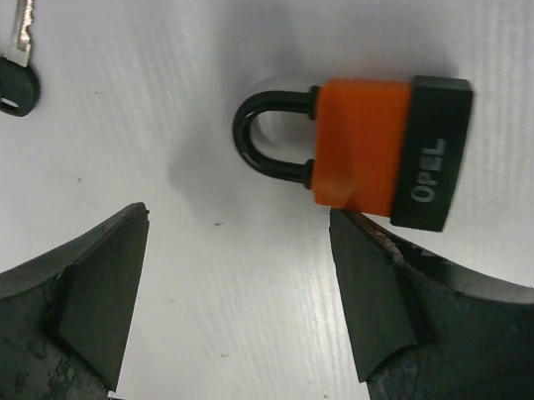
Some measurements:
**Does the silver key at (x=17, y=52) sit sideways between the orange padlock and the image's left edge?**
Yes.

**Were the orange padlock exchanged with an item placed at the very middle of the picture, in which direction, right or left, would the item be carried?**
Right.

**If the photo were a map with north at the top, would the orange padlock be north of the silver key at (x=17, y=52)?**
No.

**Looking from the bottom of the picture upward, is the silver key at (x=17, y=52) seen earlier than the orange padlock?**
No.

